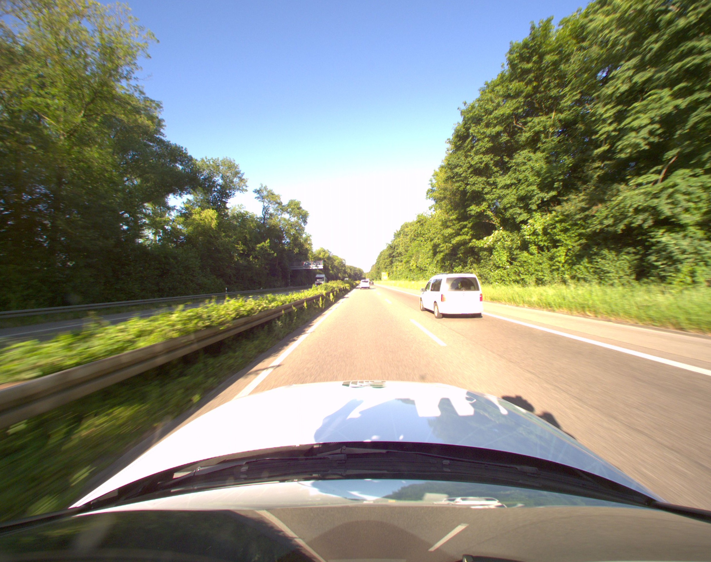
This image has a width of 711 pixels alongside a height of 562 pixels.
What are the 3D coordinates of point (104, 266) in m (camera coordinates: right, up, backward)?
(-18.54, 0.92, -19.24)

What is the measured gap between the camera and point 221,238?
37450mm

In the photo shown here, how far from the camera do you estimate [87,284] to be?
58.0 ft

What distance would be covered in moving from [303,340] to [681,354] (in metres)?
7.84

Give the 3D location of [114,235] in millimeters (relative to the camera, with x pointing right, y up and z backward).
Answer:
(-18518, 3289, -20058)

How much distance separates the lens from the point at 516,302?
15.1m

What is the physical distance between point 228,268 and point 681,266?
43.6 metres

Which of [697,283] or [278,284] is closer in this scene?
[697,283]

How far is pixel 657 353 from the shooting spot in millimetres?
5269

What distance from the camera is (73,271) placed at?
56.4 feet

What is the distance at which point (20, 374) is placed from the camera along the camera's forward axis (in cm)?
238

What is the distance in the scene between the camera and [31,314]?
1325cm

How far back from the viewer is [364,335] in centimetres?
741

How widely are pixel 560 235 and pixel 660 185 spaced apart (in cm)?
674

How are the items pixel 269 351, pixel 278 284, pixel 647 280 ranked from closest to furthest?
pixel 269 351, pixel 647 280, pixel 278 284

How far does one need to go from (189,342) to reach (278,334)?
11.5ft

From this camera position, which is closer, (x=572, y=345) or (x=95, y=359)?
(x=95, y=359)

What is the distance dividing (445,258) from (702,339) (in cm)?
3151

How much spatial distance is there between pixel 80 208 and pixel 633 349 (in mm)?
27389

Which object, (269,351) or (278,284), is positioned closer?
(269,351)

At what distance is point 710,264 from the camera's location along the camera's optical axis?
9465 millimetres

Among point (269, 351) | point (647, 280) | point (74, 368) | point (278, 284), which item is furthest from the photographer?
point (278, 284)

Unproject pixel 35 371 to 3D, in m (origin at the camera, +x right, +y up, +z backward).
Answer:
(-2.86, -0.80, -2.34)
